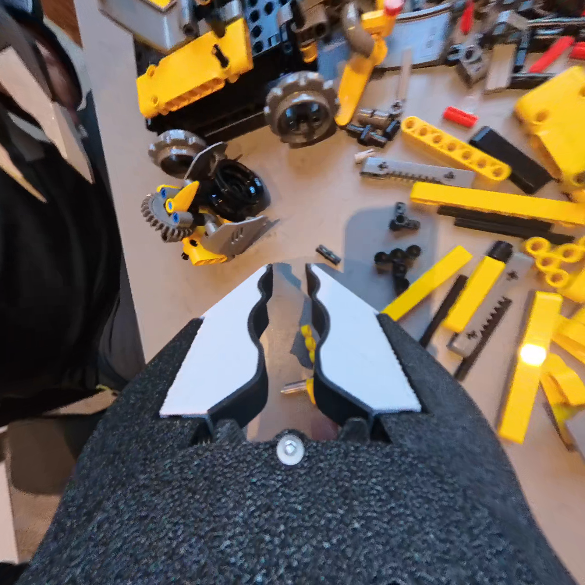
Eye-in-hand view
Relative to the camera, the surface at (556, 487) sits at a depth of 11.6 cm.
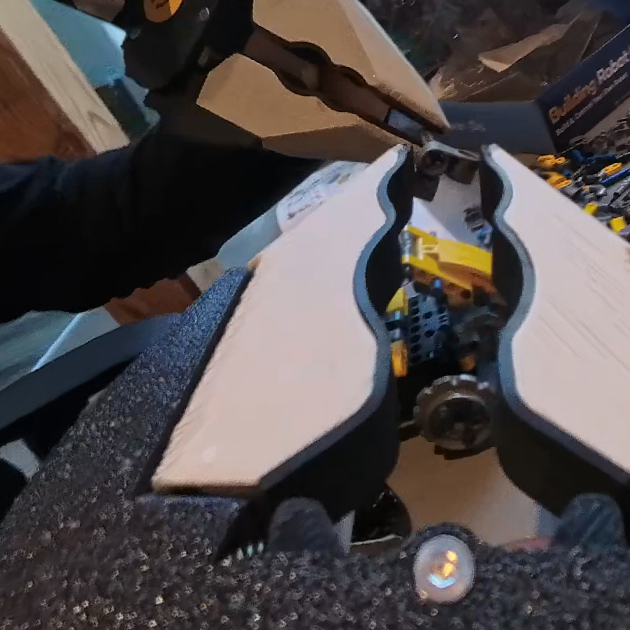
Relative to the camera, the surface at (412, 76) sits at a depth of 17.1 cm.
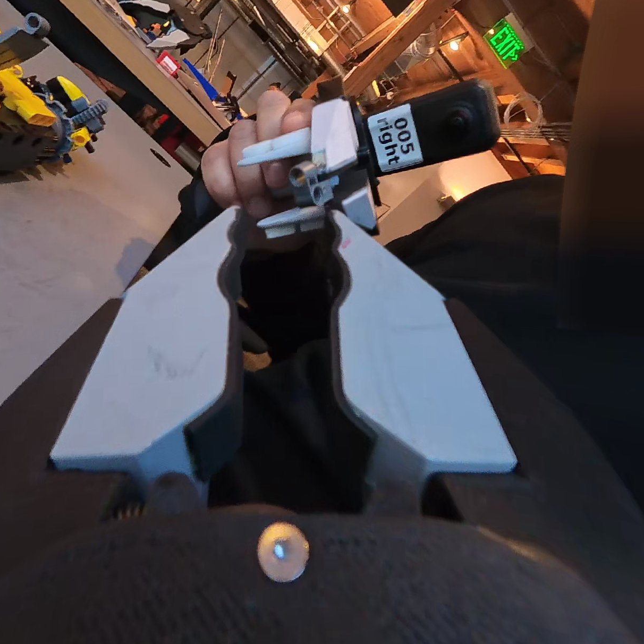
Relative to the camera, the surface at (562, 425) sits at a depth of 7.5 cm.
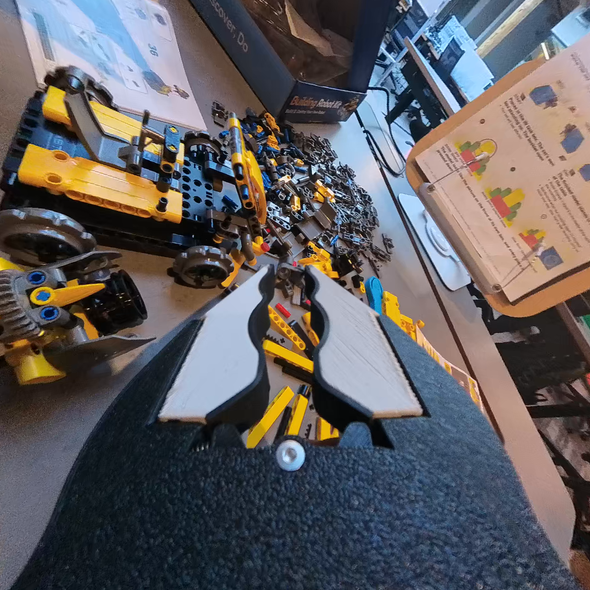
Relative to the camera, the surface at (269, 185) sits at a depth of 28.4 cm.
